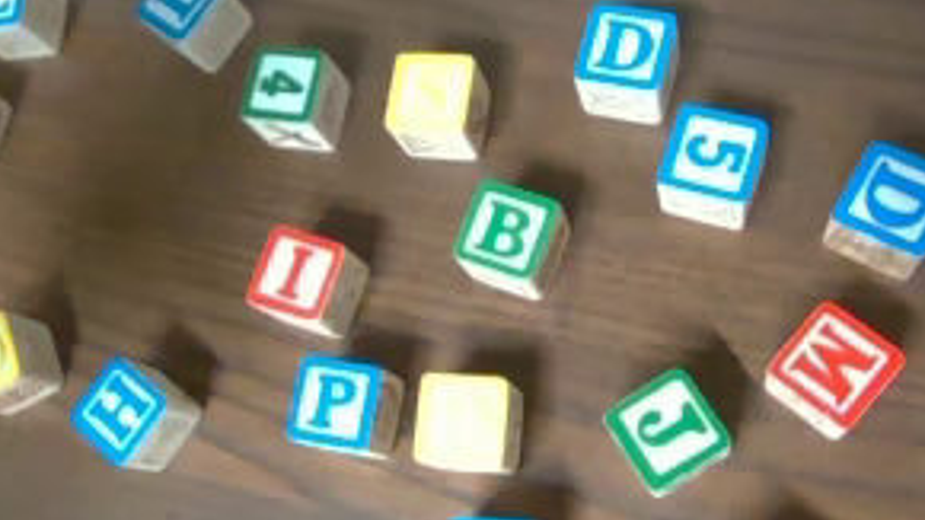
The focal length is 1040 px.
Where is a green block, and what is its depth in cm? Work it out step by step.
Location: (665, 429)
Opposite edges: (641, 391), (696, 473)
Span in pixels = √((696 − 641)² + (473 − 391)²) = 99 px
True span ≈ 3.0 cm
Distance from the camera = focal length × true span ÷ span in pixels = 1040 × 3.0 ÷ 99 = 31.5 cm
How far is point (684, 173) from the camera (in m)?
0.34
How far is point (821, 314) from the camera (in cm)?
32.1
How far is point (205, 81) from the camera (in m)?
0.44
